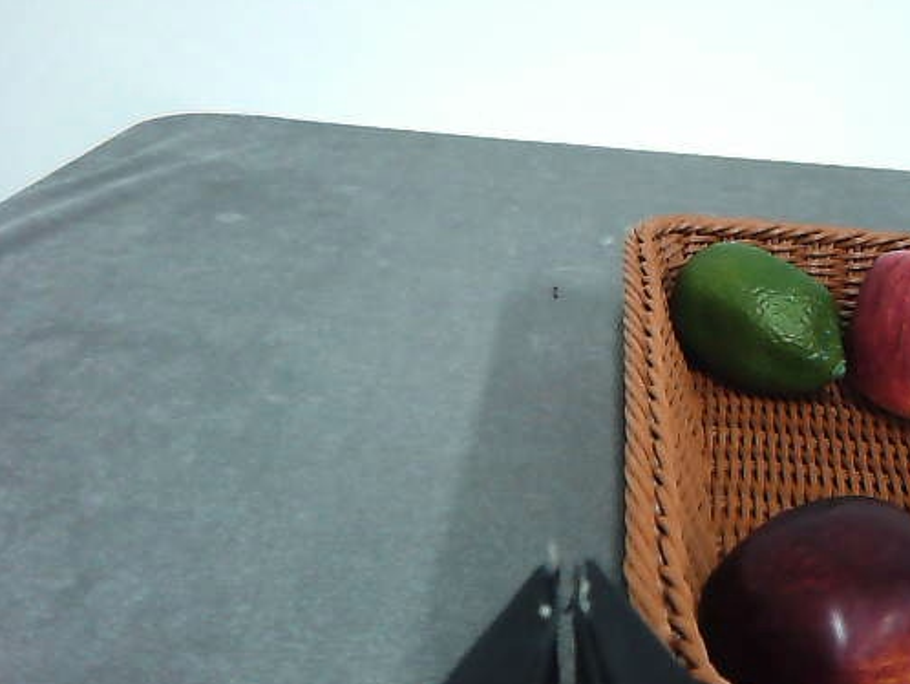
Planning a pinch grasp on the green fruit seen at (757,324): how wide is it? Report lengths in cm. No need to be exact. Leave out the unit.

6

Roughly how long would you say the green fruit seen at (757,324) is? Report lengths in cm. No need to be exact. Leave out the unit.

8

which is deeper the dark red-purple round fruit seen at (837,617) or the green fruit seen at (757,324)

green fruit

